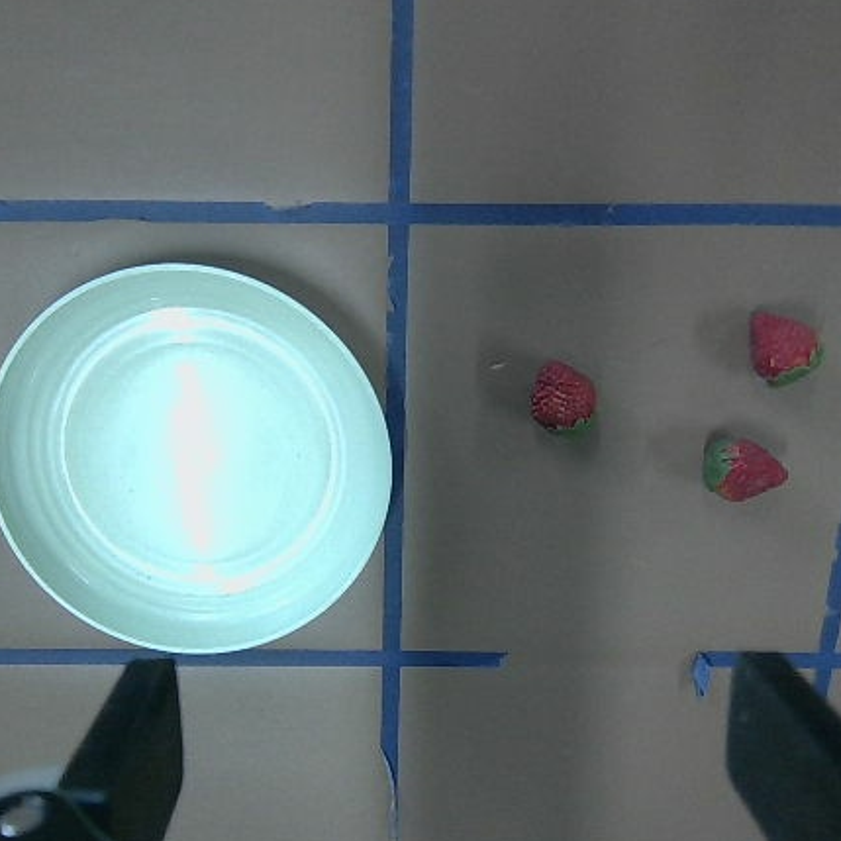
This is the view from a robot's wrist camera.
To bring the tool in line with the plate at x=189, y=459, nudge it left.
The fingertips would come level with the plate at x=189, y=459 after a forward move of 30.1 centimetres.
